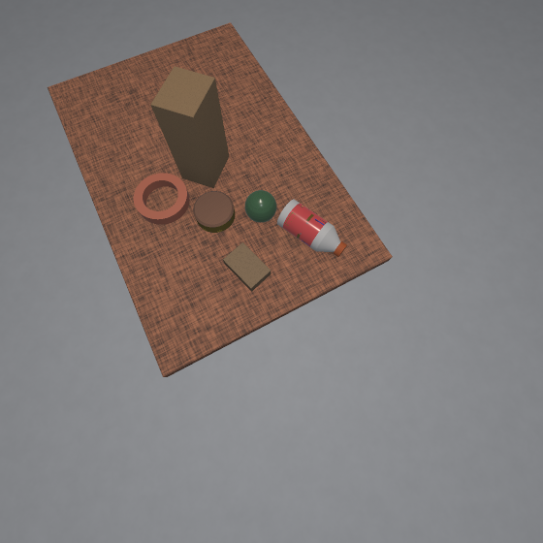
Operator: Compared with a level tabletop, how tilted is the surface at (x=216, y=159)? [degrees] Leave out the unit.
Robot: 90
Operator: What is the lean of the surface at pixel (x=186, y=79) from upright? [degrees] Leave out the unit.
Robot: 90
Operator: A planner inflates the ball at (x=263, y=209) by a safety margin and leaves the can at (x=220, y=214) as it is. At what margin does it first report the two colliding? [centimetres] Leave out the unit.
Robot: 2.3
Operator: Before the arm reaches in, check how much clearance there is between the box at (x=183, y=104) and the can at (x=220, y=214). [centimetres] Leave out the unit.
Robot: 2.6
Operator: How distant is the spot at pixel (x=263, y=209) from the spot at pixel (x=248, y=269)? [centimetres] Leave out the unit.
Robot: 12.1
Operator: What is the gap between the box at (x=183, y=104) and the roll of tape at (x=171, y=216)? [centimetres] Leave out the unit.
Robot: 1.2
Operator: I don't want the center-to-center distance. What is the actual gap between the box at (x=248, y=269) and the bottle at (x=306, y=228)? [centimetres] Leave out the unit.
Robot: 7.9
